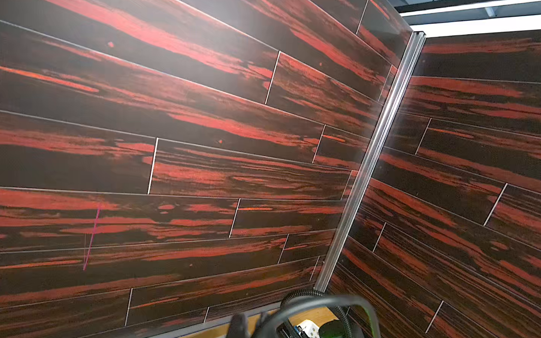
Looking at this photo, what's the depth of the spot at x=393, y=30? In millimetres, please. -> ~795 mm
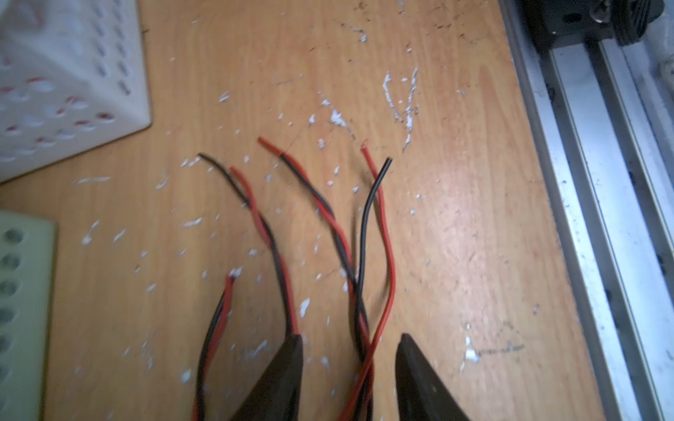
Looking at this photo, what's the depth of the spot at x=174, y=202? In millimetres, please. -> ~165 mm
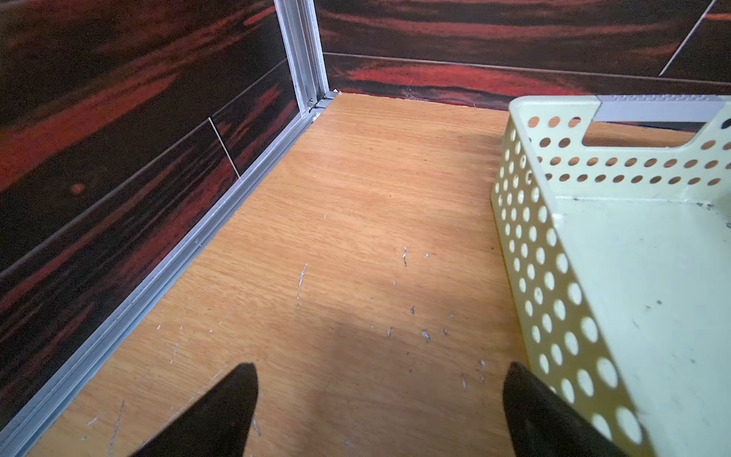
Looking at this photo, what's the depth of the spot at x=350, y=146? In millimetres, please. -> ~315 mm
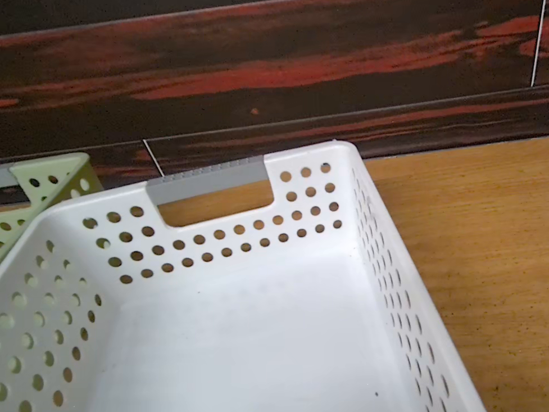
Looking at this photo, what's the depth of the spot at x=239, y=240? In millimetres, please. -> ~308 mm
